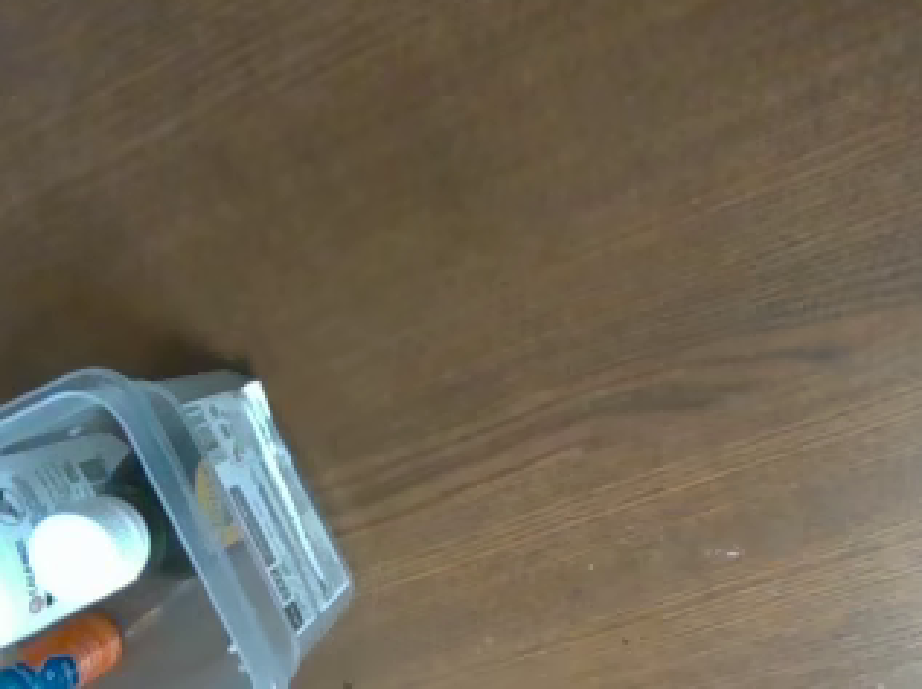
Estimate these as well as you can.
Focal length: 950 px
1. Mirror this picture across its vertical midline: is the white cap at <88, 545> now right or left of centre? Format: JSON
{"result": "right"}
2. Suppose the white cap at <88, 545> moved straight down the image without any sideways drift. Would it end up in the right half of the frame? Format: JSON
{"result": "no"}
